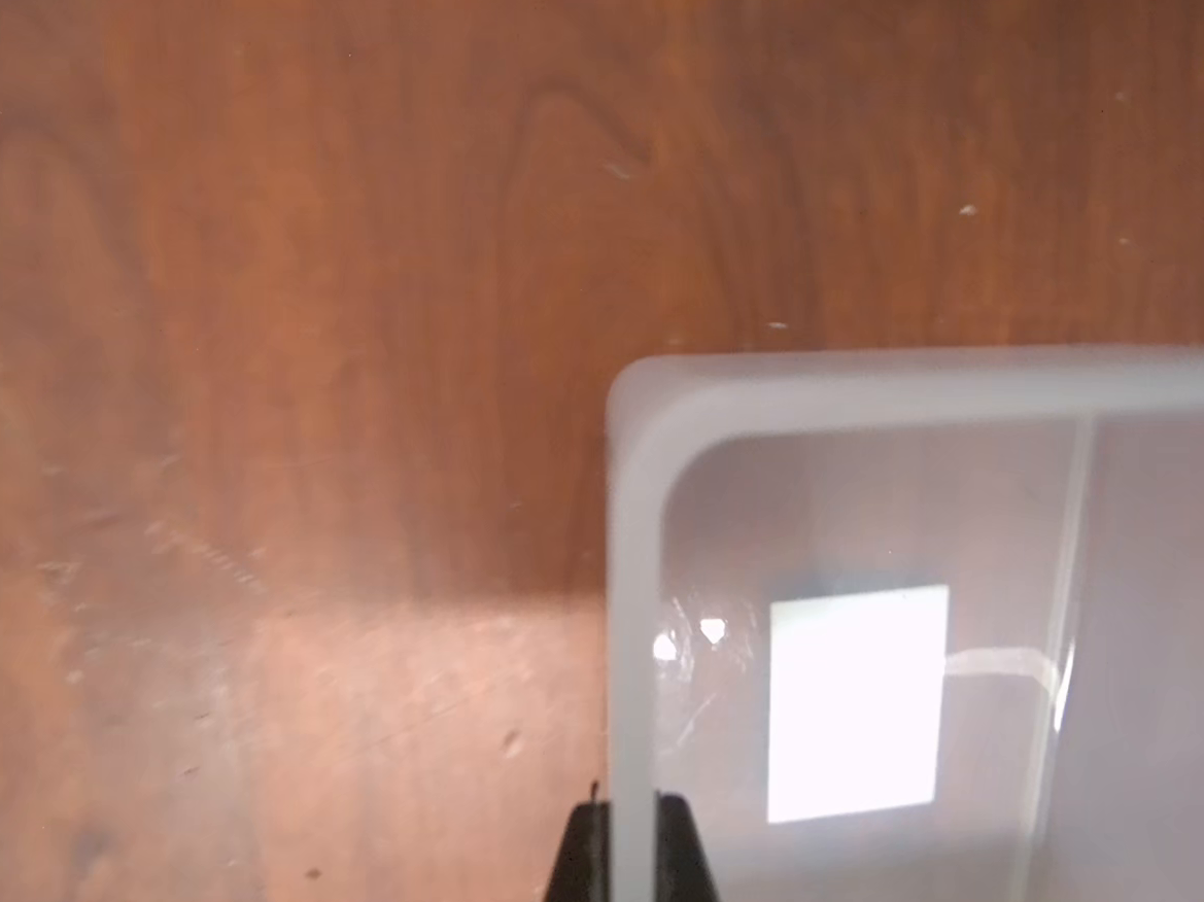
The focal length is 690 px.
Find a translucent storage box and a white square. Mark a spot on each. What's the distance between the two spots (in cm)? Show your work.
Translucent storage box: pixel (940, 687), depth ≈ 14.3 cm
White square: pixel (858, 649), depth ≈ 14.0 cm
Difference across the image ≈ 2.0 cm
Depth difference = 14.3 - 14.0 = 0.3 cm
Distance = sqrt(difference across the image^2 + depth difference^2) = sqrt(2.0^2 + 0.3^2) = 2.0 cm
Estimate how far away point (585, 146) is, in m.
0.119
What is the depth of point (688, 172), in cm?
12.2
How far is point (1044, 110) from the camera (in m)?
0.126
